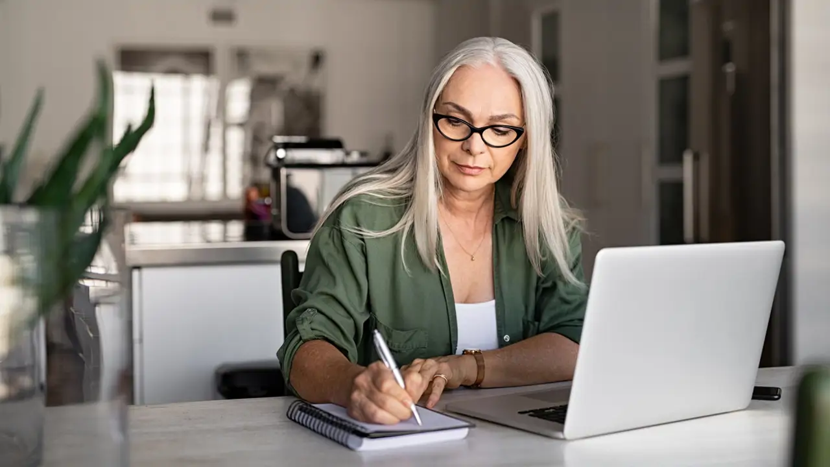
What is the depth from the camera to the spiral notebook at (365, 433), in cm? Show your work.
Edge pixels: (286, 415), (473, 426)
Actual size across the view: about 21.3 cm
Size in the image = sqrt((473 - 286)^2 + (426 - 415)^2) = 187 px
Focal length: about 960 px
Distance from the camera = focal length * actual size / size in the image = 960 * 21.3 / 187 = 109.3 cm
